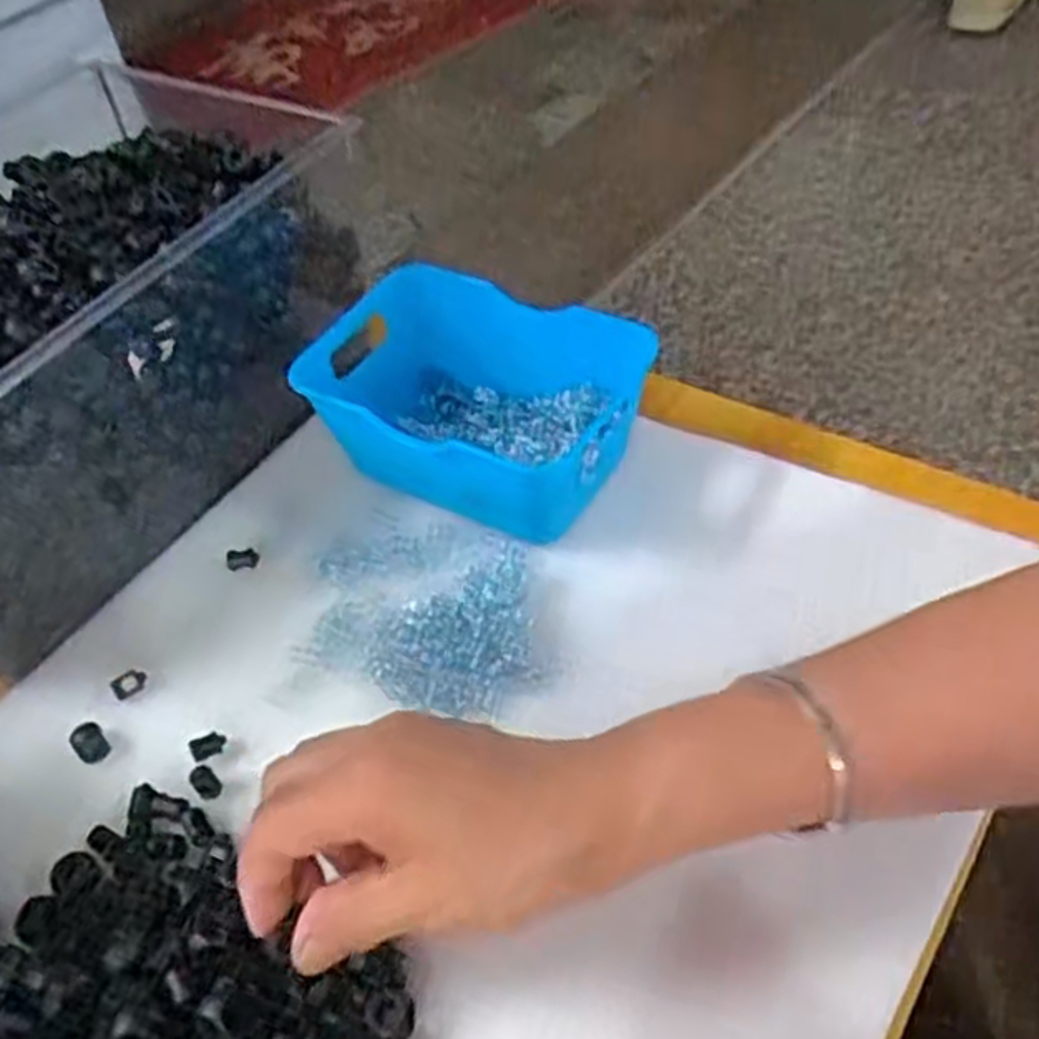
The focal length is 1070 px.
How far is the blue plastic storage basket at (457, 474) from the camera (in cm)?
51.8
